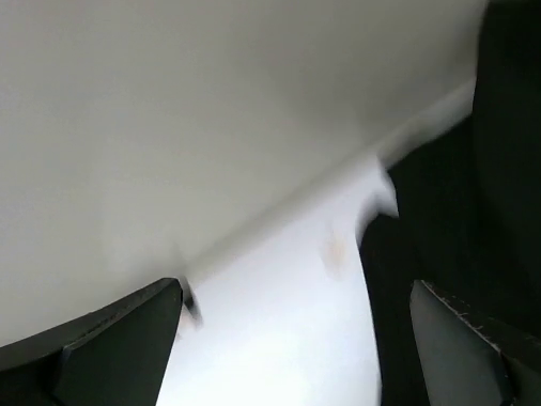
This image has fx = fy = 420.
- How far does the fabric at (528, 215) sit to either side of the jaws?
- 12.5 centimetres to the right
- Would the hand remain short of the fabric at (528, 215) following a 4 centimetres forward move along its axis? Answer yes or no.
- yes
